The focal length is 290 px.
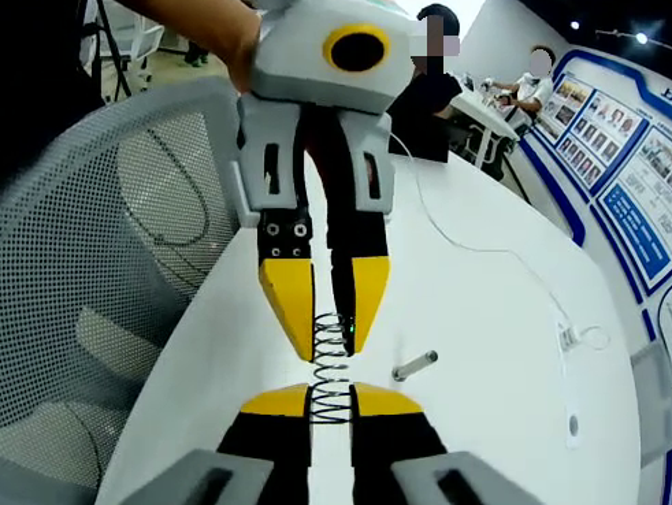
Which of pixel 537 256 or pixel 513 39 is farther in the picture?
pixel 513 39

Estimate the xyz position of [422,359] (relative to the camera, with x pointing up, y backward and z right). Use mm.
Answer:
(-96, -239, 77)

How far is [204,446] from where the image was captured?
17.1cm

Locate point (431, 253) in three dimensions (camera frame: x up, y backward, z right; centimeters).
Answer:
(-0.2, -41.9, 14.4)

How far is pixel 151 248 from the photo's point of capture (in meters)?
0.250

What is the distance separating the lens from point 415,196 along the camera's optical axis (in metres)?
0.506

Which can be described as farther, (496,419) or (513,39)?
(513,39)

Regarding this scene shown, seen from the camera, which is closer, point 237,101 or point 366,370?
point 237,101

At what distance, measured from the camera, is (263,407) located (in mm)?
83

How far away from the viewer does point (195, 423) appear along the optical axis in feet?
0.591

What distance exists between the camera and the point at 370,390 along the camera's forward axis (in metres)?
0.105

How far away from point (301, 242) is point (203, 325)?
0.168 m

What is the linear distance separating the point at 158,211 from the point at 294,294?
20.8cm

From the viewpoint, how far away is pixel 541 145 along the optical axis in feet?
9.973

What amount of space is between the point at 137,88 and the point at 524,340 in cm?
291.6

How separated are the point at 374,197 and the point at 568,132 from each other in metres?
3.982

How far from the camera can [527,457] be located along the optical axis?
0.805 feet
